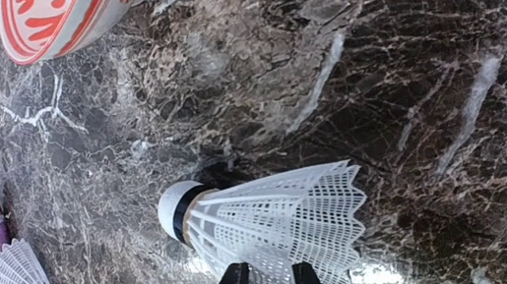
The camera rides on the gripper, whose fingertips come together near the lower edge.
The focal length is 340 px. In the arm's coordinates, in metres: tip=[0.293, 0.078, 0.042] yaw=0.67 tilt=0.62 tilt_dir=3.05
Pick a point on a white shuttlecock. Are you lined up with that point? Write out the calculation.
White shuttlecock: at (18, 277)
Spot straight below the gripper: (302, 244)
Gap right in the picture ~ -0.255 m
Gap up in the picture ~ -0.103 m
Picture right, in the arm's axes = (cos(yaw), sin(yaw)) = (cos(0.67), sin(0.67)) = (0.784, 0.621)
Picture up, in the arm's axes = (-sin(yaw), cos(yaw)) = (-0.621, 0.784)
Move = gap right * picture right + gap up * picture up = -0.255 * (0.784, 0.621) + (-0.103) * (-0.621, 0.784) = (-0.136, -0.239) m
New position = tip + move = (0.293, 0.078) + (-0.136, -0.239) = (0.157, -0.161) m
Length of the move = sqrt((-0.136)**2 + (-0.239)**2) = 0.275 m
Lined up (within 0.02 m)? 0.275 >= 0.02, so no
